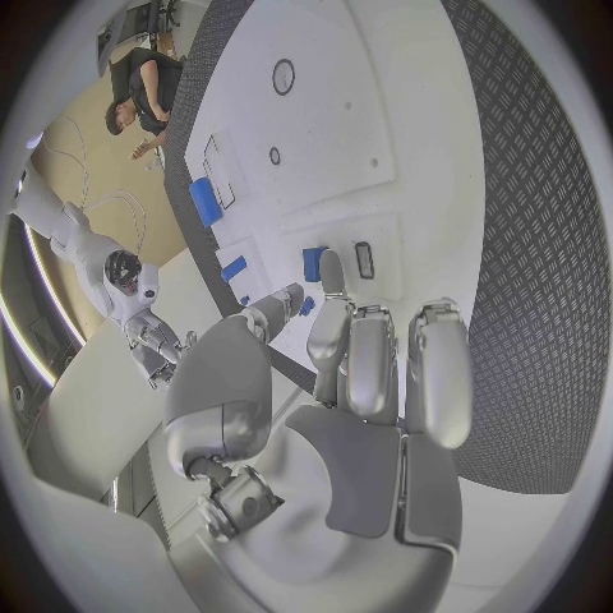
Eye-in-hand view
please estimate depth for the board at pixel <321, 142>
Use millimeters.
94 millimeters.

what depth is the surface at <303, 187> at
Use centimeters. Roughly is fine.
12 centimeters.

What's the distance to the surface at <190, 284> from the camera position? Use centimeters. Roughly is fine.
118 centimeters.

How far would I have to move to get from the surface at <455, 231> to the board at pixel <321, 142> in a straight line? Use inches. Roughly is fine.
4 inches.

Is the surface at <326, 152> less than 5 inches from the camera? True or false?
True.

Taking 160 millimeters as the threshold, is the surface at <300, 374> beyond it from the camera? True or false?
True.

